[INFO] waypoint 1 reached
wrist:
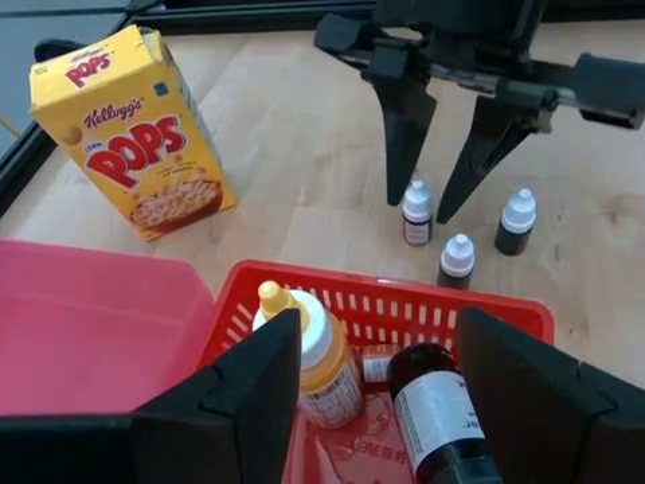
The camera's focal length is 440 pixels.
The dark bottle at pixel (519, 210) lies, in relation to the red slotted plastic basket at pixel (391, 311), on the right side of it in the image.
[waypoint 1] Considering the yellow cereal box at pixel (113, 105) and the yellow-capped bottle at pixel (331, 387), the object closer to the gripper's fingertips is the yellow-capped bottle.
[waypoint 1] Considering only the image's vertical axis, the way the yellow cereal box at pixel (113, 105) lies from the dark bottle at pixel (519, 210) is up.
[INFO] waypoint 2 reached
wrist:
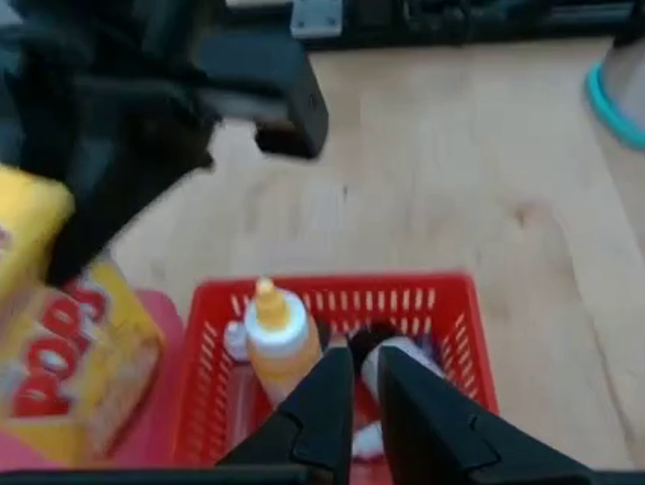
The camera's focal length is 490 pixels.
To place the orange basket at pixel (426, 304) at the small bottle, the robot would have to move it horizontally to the left in the image.
